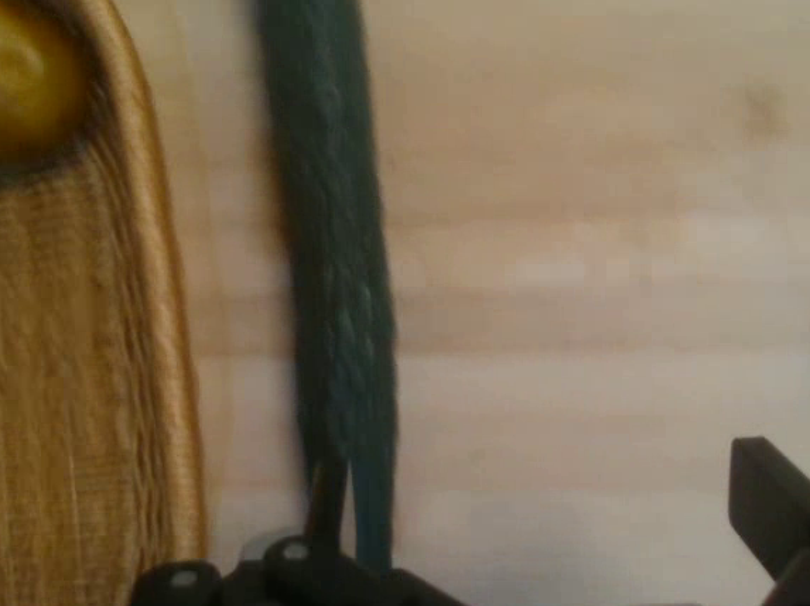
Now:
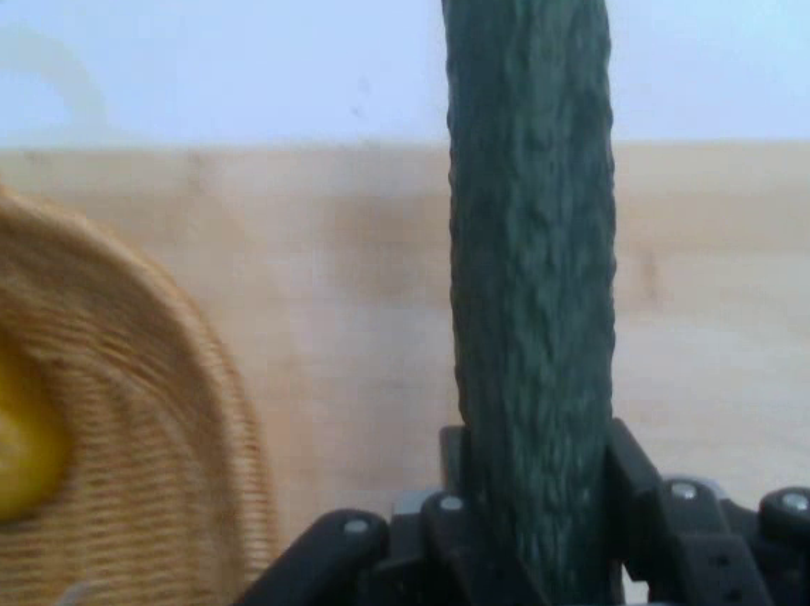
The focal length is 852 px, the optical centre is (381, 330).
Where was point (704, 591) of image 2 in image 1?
on the gripper
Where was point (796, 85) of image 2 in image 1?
out of view
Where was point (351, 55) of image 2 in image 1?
out of view
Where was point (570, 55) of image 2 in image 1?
out of view
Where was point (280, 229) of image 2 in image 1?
out of view
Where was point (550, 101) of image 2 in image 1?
out of view
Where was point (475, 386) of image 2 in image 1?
moved
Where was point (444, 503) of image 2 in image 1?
on the gripper
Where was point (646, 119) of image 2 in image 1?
out of view
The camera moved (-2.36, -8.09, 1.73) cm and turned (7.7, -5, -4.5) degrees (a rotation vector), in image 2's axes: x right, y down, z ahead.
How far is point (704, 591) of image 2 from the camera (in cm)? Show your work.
In image 1: it moves with the camera, so can't triangulate
Estimated depth ≈ 10.4 cm
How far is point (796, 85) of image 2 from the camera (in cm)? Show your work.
In image 1: out of view, so can't triangulate
Estimated depth ≈ 33.6 cm
